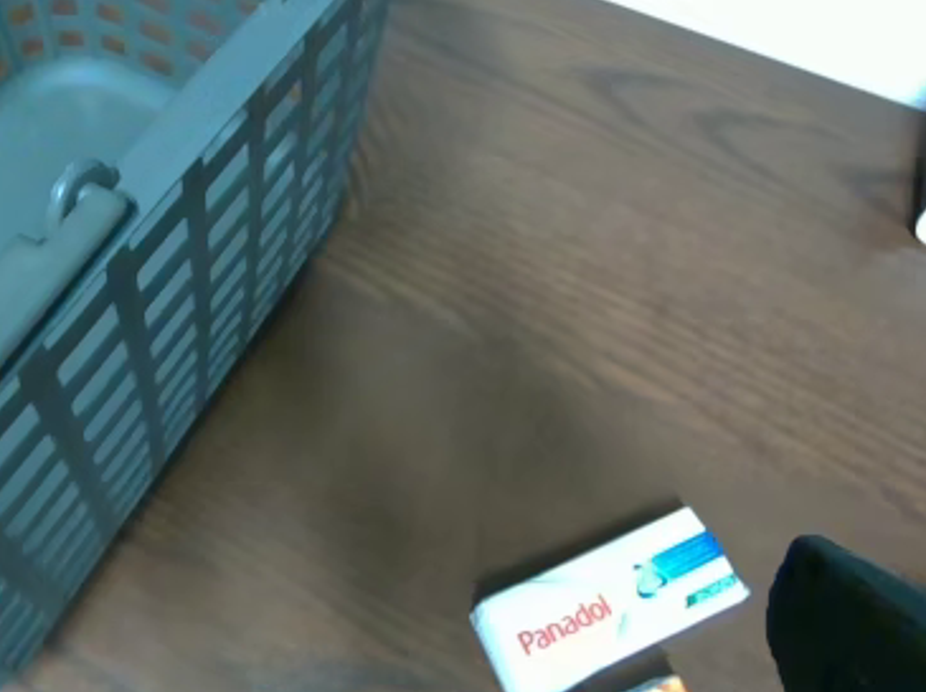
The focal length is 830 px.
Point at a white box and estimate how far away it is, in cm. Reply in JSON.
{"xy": [574, 619], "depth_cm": 38.7}
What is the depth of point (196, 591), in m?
0.40
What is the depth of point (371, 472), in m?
0.44
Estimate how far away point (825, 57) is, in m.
0.64
